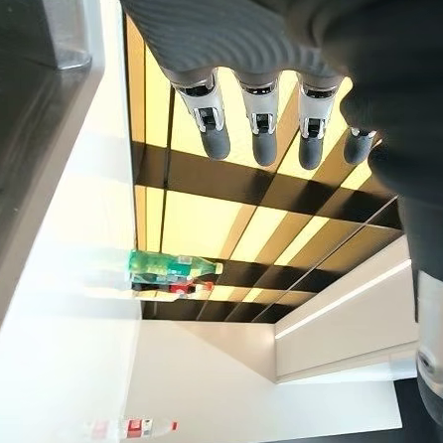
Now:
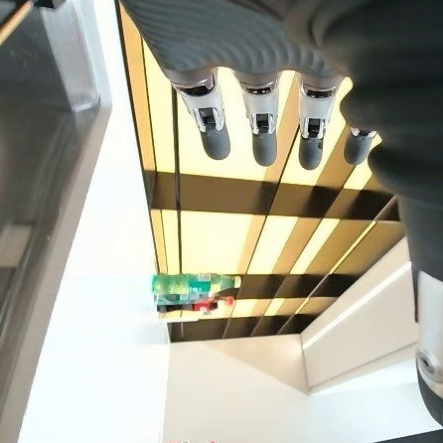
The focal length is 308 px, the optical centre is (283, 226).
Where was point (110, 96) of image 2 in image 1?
[104, 58]
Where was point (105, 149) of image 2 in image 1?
[92, 116]
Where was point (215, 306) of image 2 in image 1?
[192, 290]
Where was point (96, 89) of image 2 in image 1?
[89, 48]
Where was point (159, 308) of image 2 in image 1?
[134, 285]
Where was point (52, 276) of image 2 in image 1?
[16, 254]
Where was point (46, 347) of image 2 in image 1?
[2, 334]
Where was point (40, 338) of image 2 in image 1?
out of view
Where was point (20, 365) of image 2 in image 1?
out of view
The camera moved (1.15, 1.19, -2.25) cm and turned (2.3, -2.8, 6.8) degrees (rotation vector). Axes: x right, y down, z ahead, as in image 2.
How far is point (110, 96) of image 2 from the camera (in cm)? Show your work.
Match in image 1: (104, 58)
Lens distortion: small
Corrected for the turn = (104, 58) rotated by (-2.3, 2.8, -6.8) degrees = (110, 98)
Parallax in y = 98 - 96 = 2 px, too small to triangulate
Depth by eye ≈ 41.0 cm
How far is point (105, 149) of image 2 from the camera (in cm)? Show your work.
Match in image 1: (92, 116)
Lens distortion: small
Corrected for the turn = (92, 116) rotated by (-2.3, 2.8, -6.8) degrees = (104, 154)
Parallax in y = 154 - 149 = 5 px, too small to triangulate
Depth by eye ≈ 40.1 cm
